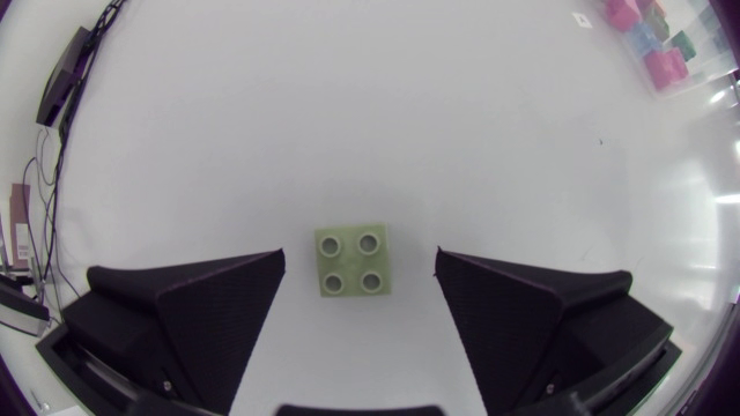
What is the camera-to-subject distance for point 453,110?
4.96 inches

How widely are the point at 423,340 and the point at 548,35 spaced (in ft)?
0.677

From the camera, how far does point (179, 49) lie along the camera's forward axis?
0.169m

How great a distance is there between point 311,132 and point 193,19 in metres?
0.188

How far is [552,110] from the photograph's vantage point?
11.7 centimetres

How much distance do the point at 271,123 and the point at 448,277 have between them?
0.121 m

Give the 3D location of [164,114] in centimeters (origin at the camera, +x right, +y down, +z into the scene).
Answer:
(-15.4, -5.8, 16.0)

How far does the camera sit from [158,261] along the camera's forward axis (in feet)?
0.481

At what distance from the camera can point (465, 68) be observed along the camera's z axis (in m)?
0.127

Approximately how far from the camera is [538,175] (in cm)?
11.5

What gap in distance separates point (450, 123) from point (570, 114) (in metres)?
0.081

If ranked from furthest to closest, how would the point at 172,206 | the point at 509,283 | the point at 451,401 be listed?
the point at 172,206 > the point at 451,401 > the point at 509,283

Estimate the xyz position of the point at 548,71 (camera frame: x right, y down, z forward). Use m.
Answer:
(0.117, -0.073, 0.119)

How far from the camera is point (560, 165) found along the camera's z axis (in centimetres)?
11.3

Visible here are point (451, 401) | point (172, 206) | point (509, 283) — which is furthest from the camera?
point (172, 206)

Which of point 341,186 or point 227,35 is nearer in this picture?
point 341,186

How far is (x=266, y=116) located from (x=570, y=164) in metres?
0.178

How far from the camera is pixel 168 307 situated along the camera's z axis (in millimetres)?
40

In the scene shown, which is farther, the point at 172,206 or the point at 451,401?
the point at 172,206

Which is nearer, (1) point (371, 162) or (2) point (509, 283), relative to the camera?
(2) point (509, 283)

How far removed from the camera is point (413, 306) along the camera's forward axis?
11.8 centimetres

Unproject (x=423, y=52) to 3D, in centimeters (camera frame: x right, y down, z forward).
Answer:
(3.7, -7.8, 13.2)

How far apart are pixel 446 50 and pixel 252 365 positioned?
225mm
